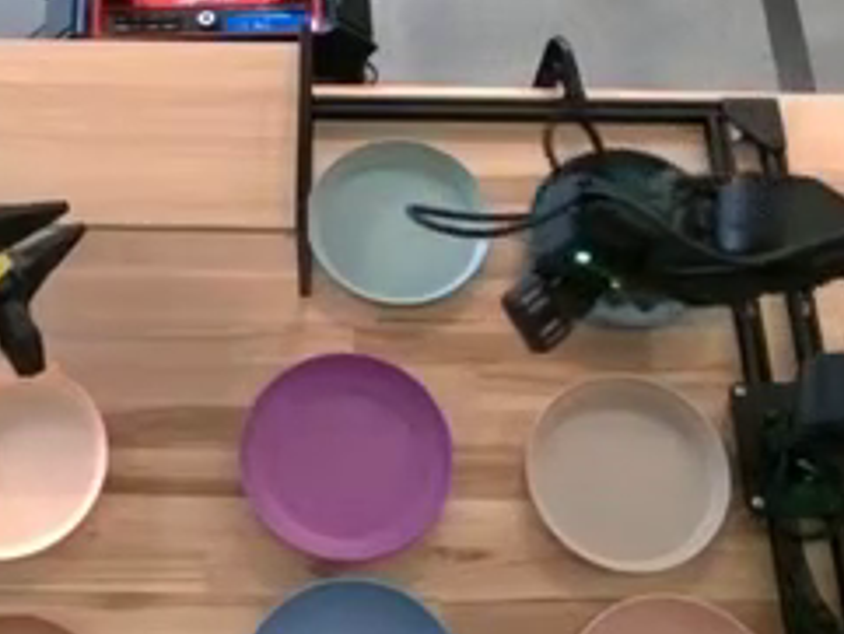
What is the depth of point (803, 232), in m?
0.69
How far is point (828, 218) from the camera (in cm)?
69.5
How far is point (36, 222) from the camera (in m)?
0.84
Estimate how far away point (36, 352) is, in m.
0.76
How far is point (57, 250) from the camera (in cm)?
82.0
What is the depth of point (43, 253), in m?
0.81
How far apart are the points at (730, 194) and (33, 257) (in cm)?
47.7
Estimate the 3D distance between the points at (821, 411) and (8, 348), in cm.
64.0
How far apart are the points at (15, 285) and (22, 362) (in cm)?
5.7
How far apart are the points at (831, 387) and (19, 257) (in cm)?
64.5
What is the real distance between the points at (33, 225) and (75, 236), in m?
0.04
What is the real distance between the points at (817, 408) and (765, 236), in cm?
28.5
